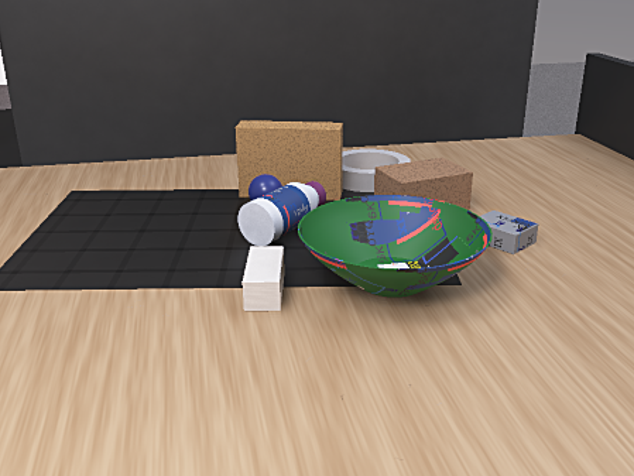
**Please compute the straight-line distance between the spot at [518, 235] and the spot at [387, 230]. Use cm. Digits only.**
12.9

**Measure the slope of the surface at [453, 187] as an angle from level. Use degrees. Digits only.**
90

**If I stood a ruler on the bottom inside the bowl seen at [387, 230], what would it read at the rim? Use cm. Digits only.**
4.6

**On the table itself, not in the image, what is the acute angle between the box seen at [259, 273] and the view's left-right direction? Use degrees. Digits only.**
90

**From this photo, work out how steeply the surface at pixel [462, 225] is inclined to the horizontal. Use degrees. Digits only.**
51

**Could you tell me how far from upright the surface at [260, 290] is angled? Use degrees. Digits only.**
0

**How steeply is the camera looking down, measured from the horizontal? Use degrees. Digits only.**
23

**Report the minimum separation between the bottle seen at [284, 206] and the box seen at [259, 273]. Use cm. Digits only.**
5.3

